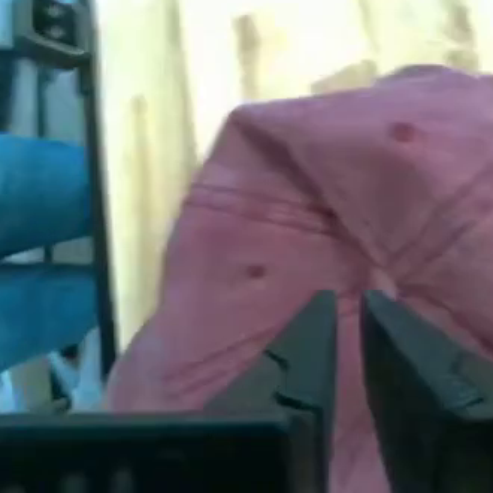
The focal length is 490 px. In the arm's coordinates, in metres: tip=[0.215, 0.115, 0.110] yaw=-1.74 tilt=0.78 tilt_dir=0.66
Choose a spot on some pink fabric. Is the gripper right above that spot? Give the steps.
Pink fabric: pixel (366, 188)
Where the gripper would land: (460, 301)
Offset right in the image ~ -0.029 m
Offset up in the image ~ 0.042 m
Image right, in the arm's axes = (cos(yaw), sin(yaw)) = (cos(-1.74), sin(-1.74)) = (-0.168, -0.986)
Image up, in the arm's axes = (-sin(yaw), cos(yaw)) = (0.986, -0.168)
Move = offset right * image right + offset up * image up = -0.029 * (-0.168, -0.986) + 0.042 * (0.986, -0.168) = (0.046, 0.022) m
Goal = tip + move = (0.215, 0.115) + (0.046, 0.022) = (0.261, 0.137) m
Distance to move = sqrt(0.046**2 + 0.022**2) = 0.051 m
Lined up (within 0.02 m)? 0.051 >= 0.02, so no
